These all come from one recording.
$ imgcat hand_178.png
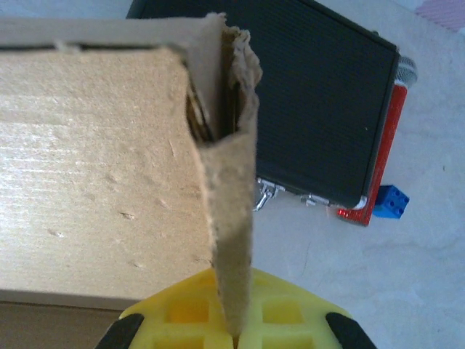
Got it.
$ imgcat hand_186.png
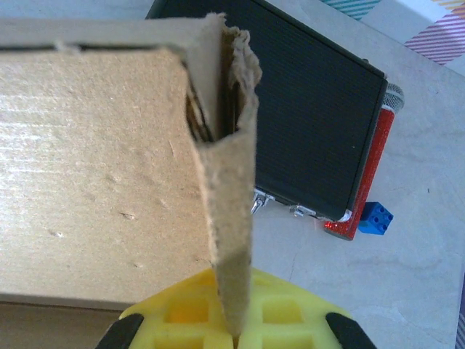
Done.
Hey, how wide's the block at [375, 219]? Around 0.038 metres
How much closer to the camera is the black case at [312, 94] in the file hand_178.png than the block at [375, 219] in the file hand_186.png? 0.069 metres
